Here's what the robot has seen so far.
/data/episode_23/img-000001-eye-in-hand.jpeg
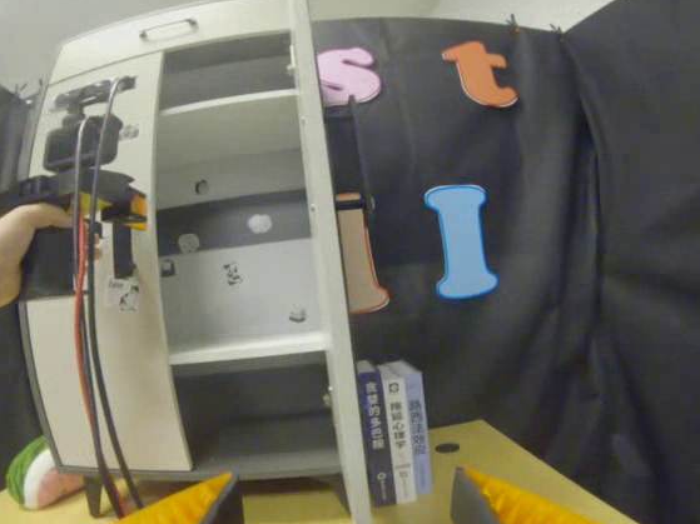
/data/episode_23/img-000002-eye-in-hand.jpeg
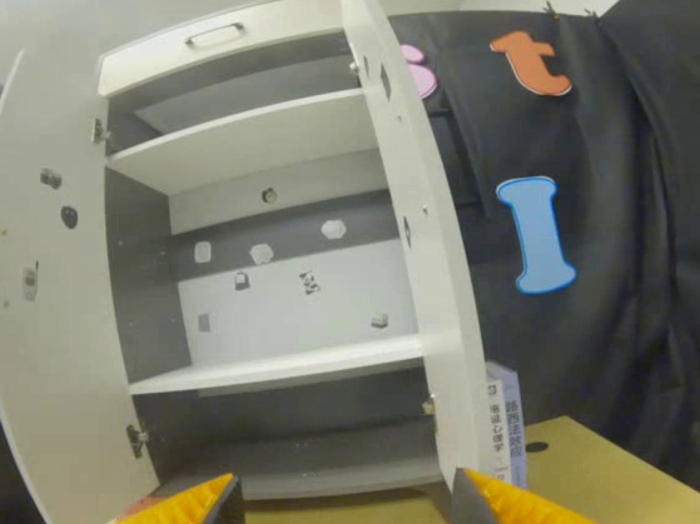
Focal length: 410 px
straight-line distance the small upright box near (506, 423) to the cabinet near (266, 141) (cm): 68.5
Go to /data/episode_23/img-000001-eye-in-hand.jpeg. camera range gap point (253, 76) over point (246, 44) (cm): 12.0
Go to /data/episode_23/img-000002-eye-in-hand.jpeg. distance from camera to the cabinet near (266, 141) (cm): 70.4
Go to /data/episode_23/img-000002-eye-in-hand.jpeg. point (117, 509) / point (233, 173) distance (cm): 74.8
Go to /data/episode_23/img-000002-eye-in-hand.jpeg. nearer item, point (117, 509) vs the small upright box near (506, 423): point (117, 509)
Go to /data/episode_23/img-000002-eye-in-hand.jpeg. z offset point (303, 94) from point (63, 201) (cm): 33.7
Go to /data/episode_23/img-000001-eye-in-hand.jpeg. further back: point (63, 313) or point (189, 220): point (189, 220)
